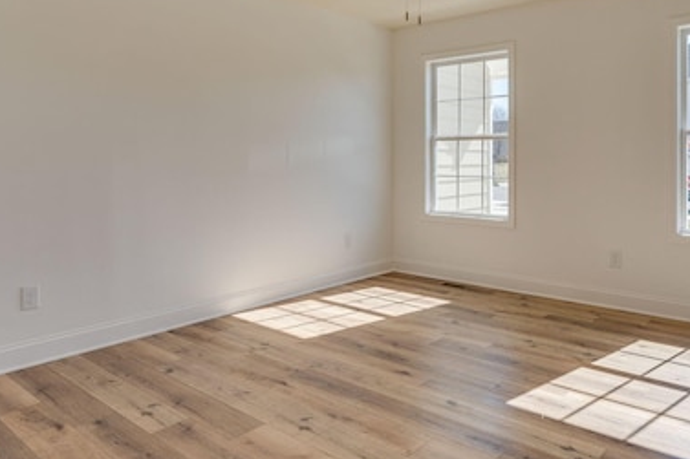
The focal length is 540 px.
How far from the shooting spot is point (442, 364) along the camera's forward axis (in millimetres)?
3224

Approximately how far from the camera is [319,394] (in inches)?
115

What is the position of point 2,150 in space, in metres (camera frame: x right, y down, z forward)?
(-1.87, -0.45, 3.11)

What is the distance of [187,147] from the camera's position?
3.92 m

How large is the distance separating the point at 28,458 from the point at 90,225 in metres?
1.48

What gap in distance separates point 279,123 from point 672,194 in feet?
10.1

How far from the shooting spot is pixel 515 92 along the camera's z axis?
4.56 m

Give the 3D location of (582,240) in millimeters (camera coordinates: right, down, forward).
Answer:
(1941, 80, 4321)

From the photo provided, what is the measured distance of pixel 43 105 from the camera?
3.23 m

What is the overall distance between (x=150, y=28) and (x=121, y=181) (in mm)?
1044

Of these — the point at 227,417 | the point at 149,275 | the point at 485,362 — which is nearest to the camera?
the point at 227,417

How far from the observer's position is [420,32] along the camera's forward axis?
519cm

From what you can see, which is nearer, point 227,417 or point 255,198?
point 227,417

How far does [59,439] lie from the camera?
2529 mm

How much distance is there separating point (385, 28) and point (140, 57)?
8.70ft

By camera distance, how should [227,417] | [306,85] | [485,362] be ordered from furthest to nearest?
[306,85]
[485,362]
[227,417]

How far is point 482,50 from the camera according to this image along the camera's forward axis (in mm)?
4729

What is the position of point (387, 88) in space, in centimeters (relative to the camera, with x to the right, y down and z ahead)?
(44, -146, 544)

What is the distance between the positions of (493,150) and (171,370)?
3.25 metres

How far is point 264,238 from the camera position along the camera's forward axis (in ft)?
14.8

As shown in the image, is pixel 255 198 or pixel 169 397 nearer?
pixel 169 397

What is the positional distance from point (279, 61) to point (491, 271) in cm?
263

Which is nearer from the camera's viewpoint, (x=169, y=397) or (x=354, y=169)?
(x=169, y=397)
